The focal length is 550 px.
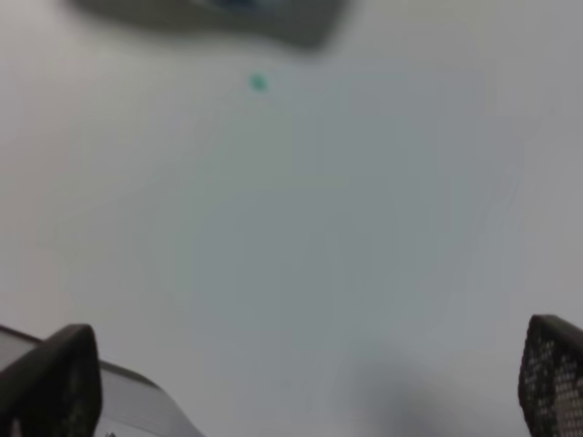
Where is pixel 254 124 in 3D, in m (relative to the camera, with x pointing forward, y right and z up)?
(0.263, -0.017, 0.047)

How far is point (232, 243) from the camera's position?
27.0 cm

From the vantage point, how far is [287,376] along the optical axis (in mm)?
273

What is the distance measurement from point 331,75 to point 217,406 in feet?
0.564

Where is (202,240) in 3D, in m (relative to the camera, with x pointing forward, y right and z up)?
(0.270, -0.043, -0.009)

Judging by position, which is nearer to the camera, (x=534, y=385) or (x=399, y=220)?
(x=534, y=385)

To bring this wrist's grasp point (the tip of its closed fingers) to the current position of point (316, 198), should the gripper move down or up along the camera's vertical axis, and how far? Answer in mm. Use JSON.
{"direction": "up", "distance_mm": 42}

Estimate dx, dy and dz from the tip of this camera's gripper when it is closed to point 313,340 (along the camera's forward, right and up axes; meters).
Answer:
(0.151, 0.007, -0.027)

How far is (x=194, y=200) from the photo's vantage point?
0.883 feet

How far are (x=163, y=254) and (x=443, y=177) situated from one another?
0.461 ft

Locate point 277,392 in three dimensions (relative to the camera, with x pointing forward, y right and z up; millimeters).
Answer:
(274, -7, -84)

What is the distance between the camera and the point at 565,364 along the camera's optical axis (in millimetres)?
103

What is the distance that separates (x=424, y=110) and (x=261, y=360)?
144 mm

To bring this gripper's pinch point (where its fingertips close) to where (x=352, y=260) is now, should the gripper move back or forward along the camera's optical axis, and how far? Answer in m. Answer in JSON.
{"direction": "forward", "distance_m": 0.147}

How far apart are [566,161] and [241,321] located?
0.171 m

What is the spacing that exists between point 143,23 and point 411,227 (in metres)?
0.159

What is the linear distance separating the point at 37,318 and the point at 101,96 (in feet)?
0.378

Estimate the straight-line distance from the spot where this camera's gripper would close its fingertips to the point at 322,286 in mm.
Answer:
149

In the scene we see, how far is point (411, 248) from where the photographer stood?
0.866ft

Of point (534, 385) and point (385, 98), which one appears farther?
point (385, 98)

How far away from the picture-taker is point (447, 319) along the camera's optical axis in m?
0.266

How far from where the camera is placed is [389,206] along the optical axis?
263 millimetres

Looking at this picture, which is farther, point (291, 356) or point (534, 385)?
point (291, 356)

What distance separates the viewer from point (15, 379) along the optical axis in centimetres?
9.2

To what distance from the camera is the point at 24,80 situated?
0.873ft
